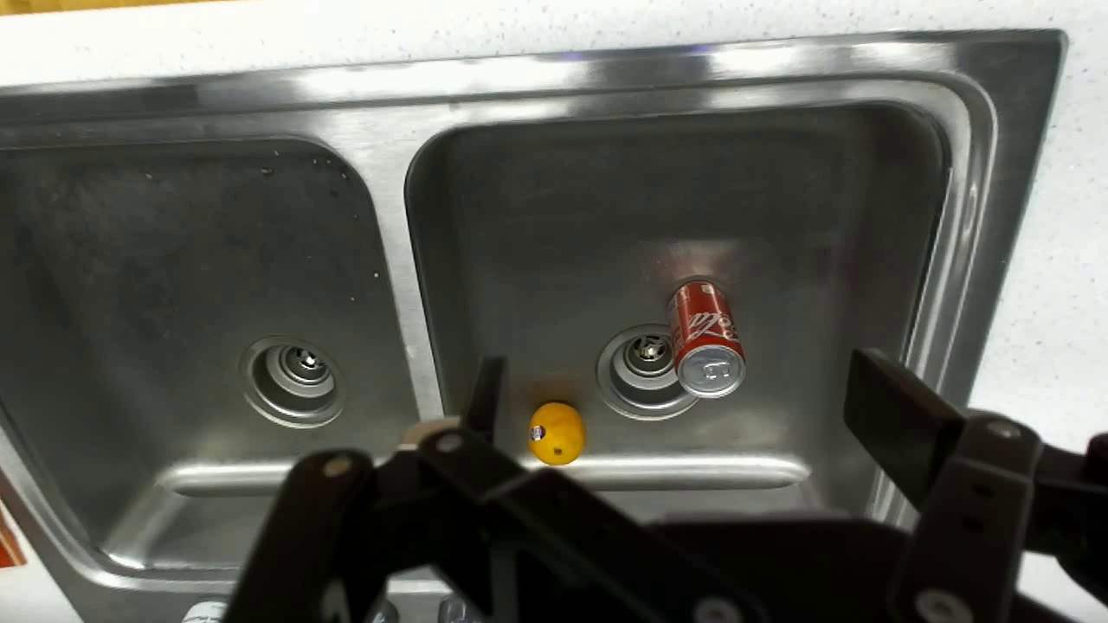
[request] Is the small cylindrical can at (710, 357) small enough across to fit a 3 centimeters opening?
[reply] no
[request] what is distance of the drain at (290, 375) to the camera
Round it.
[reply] 69 centimeters from the camera.
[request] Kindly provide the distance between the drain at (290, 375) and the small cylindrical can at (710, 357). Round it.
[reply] It comes to 46 centimeters.
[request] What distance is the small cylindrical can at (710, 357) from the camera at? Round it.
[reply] Roughly 50 centimeters.
